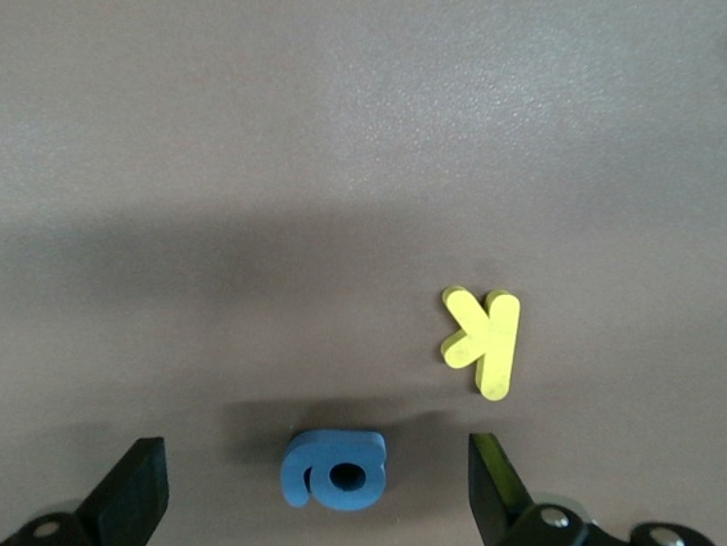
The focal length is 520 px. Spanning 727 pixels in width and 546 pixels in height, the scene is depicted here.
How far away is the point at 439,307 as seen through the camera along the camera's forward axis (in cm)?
16.1

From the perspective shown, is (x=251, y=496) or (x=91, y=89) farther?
(x=251, y=496)

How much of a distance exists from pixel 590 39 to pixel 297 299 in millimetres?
115

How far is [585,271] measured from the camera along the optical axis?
159 millimetres

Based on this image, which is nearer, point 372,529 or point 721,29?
point 721,29

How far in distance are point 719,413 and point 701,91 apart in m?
0.10

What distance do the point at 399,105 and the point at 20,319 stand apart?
0.14m

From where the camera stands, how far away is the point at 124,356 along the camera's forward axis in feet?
0.53

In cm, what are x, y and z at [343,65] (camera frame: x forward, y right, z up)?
(14.7, -0.6, 6.0)

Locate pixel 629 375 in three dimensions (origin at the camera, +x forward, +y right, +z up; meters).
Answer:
(0.166, 0.084, -0.032)

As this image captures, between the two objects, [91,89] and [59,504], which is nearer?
[91,89]

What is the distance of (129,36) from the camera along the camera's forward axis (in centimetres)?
14.4

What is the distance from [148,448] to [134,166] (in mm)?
81

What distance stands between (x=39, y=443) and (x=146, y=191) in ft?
0.30

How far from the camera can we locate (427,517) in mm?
174

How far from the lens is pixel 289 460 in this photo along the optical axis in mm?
161

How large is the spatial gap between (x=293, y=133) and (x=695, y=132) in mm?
119

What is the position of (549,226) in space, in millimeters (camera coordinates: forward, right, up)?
(157, 56, 14)

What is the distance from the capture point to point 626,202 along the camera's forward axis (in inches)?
6.13

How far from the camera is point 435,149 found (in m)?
0.15

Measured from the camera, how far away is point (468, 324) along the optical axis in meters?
0.15
